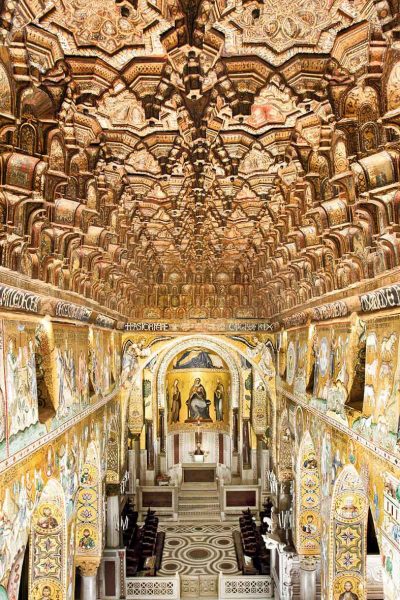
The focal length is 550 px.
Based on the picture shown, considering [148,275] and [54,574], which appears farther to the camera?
[148,275]

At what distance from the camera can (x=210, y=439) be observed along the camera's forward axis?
27859 mm

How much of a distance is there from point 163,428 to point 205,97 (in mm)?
21159

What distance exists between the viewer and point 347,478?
1059cm

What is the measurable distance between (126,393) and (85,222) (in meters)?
12.8

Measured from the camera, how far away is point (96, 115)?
6.97 meters

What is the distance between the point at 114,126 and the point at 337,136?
298 centimetres

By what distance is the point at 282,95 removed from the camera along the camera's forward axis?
262 inches

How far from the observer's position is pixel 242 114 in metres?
6.29

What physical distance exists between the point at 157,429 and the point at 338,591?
1524 cm

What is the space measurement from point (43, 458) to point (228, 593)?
11.8 meters

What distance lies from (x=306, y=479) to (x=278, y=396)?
590 cm

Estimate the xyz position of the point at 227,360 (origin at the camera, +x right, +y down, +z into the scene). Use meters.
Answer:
(1.25, 2.75, 24.94)

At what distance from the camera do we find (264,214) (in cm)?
1134

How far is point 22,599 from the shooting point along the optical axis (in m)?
13.8

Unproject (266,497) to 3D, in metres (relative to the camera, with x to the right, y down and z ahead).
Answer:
(2.89, 8.59, 23.81)

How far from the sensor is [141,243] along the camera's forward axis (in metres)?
13.8

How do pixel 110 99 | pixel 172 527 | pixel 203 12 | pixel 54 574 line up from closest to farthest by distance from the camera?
pixel 203 12
pixel 110 99
pixel 54 574
pixel 172 527

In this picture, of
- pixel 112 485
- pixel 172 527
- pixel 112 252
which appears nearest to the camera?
pixel 112 252

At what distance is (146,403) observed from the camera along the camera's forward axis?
80.8ft

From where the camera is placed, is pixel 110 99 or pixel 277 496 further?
pixel 277 496

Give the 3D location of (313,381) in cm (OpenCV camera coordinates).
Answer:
(287, 206, 1386)

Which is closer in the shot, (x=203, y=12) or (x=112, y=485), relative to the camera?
(x=203, y=12)
